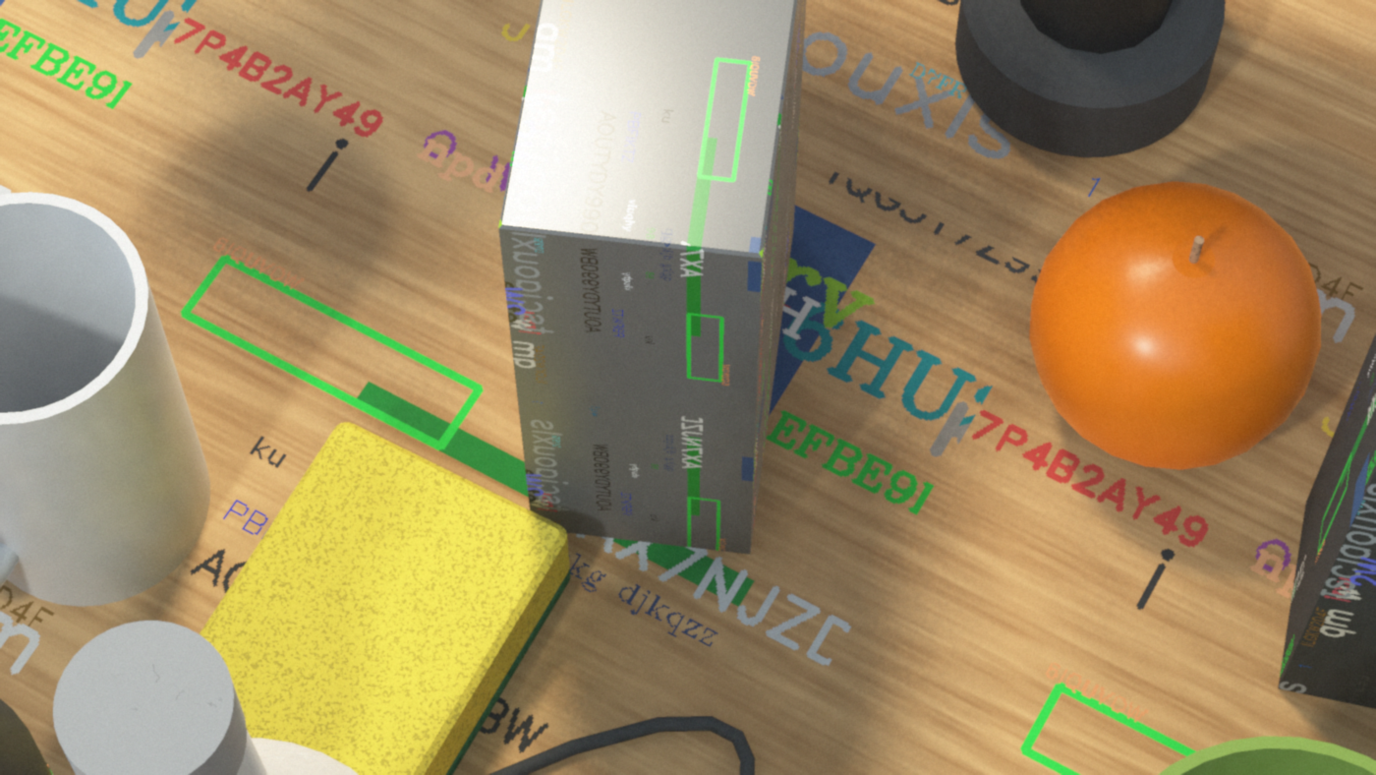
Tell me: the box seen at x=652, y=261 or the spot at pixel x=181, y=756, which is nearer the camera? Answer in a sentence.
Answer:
Looking at the box seen at x=652, y=261 and the spot at pixel x=181, y=756, what sits nearer the lens is the spot at pixel x=181, y=756.
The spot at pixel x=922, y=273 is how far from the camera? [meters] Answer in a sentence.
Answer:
The spot at pixel x=922, y=273 sits 0.896 m from the camera.
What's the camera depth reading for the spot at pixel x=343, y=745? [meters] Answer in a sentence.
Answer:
The camera sees the spot at pixel x=343, y=745 at a depth of 0.797 m.
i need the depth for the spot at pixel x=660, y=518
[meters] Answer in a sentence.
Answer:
The spot at pixel x=660, y=518 has a depth from the camera of 0.841 m.
